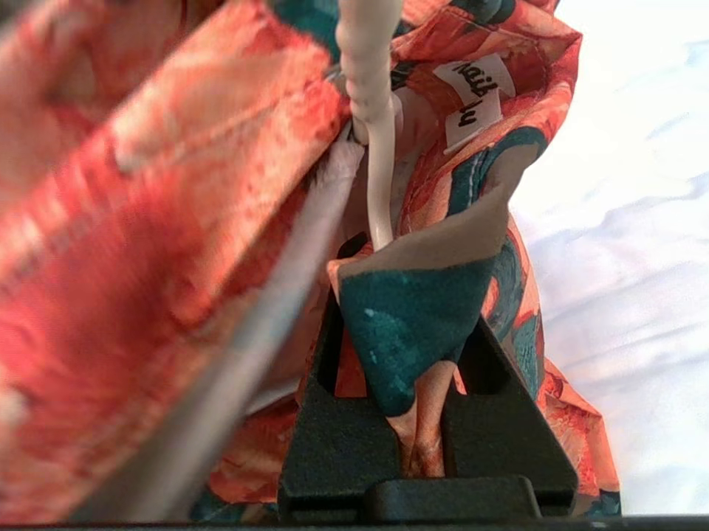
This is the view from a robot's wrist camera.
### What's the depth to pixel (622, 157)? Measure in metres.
0.405

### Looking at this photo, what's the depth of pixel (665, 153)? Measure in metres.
0.392

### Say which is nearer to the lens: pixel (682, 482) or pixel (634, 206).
pixel (682, 482)

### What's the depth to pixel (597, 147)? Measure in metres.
0.418

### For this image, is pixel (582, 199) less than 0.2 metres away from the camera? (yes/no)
No.

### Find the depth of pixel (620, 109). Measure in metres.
0.424

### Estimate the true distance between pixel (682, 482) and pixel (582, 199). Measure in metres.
0.221

